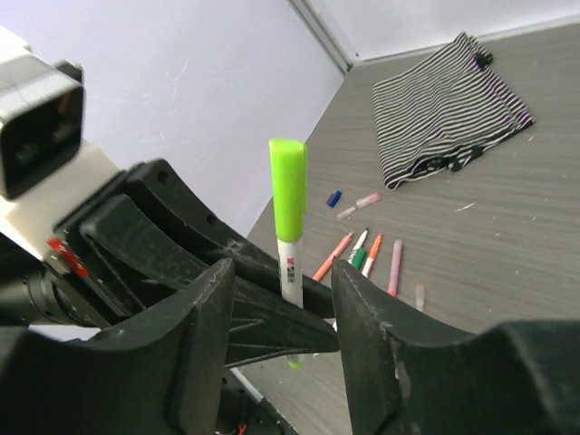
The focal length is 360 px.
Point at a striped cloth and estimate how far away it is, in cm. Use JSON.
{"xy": [448, 109], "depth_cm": 57.3}
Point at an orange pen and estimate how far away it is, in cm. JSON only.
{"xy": [339, 249], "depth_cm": 58.1}
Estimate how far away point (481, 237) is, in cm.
44.3
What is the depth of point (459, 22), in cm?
64.5
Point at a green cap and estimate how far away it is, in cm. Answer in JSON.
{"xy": [288, 154], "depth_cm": 11.7}
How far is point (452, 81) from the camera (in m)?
0.604
